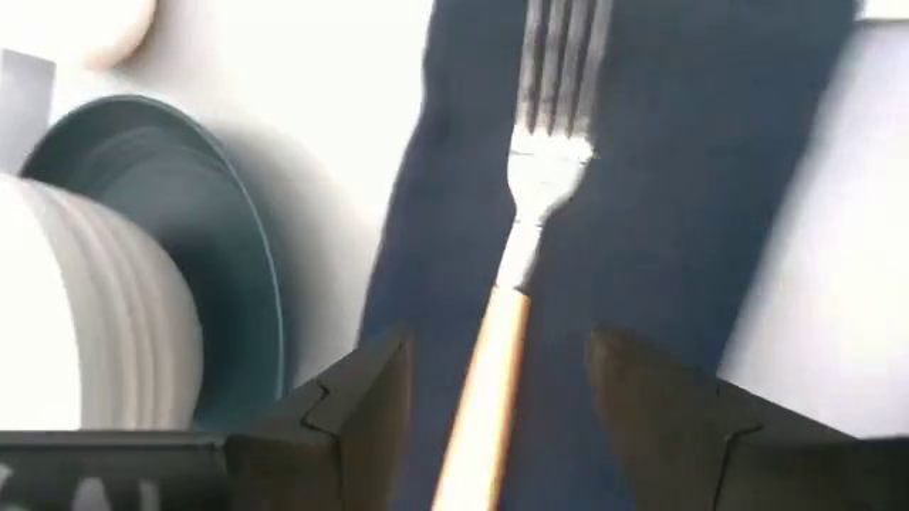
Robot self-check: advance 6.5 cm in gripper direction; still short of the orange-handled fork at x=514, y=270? nope
